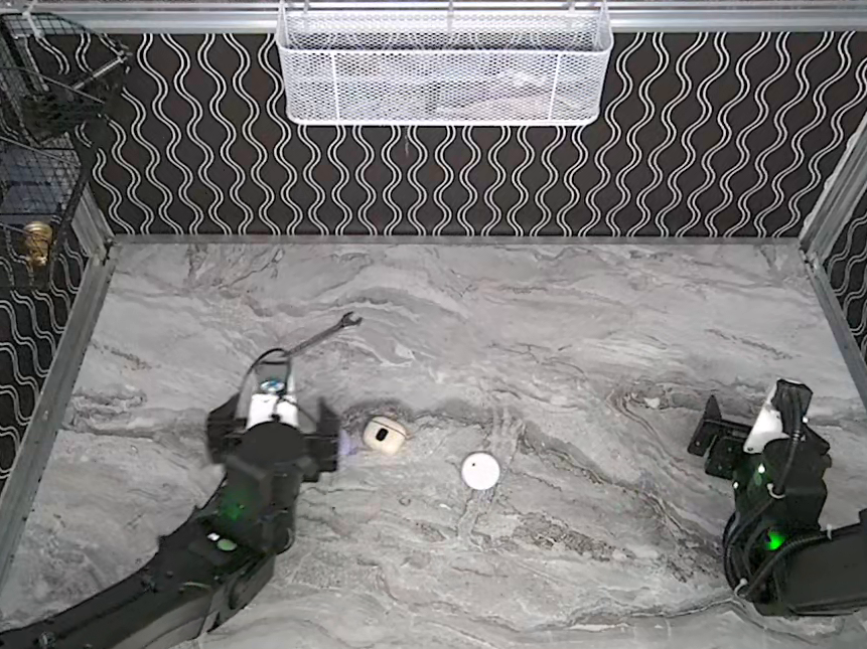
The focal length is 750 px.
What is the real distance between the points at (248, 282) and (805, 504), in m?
0.823
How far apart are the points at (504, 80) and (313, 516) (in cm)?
60.5
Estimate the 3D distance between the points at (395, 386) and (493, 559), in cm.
27.5
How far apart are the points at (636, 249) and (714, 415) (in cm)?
44.0
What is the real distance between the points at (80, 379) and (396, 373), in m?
0.451
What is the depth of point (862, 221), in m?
1.135
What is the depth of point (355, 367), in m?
1.073
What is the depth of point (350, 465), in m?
0.980
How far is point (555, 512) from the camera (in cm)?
94.3
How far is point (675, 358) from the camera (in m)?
1.090
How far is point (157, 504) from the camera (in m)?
0.945
